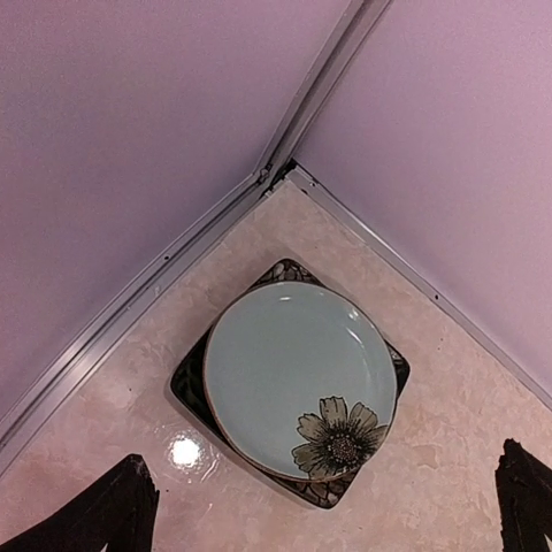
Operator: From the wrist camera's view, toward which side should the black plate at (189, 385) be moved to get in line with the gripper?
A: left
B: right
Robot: B: right
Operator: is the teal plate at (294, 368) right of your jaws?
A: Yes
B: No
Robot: B: No
